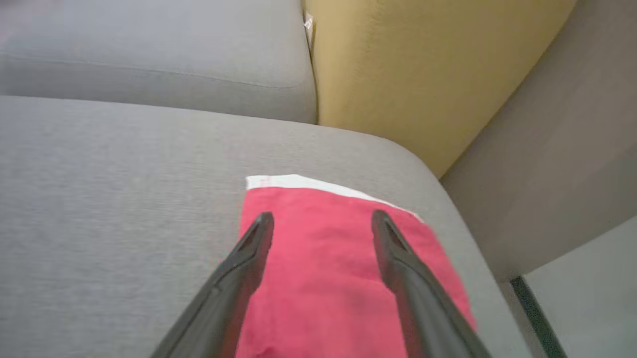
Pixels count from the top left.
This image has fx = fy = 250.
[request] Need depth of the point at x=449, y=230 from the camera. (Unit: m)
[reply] 0.282 meters.
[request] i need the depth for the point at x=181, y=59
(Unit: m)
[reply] 0.411 meters.
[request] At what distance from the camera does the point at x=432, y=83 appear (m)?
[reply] 0.370 meters.
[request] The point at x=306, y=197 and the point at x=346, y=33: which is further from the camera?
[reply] The point at x=346, y=33.
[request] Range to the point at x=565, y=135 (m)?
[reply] 0.350 meters.
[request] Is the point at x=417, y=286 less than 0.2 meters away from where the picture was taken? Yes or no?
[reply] Yes.
